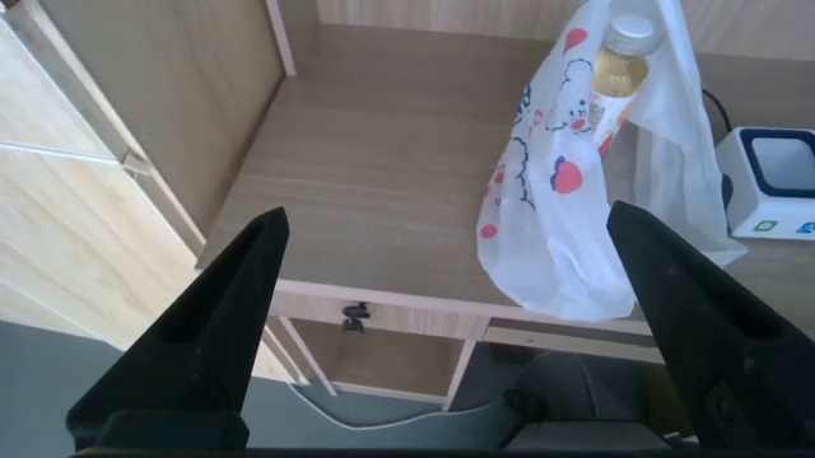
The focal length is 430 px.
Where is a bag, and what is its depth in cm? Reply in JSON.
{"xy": [548, 255], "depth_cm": 37.0}
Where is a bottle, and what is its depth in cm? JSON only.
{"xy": [629, 40], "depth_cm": 38.6}
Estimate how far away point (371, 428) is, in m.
1.039
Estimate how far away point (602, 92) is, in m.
0.420
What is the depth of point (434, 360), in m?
1.004
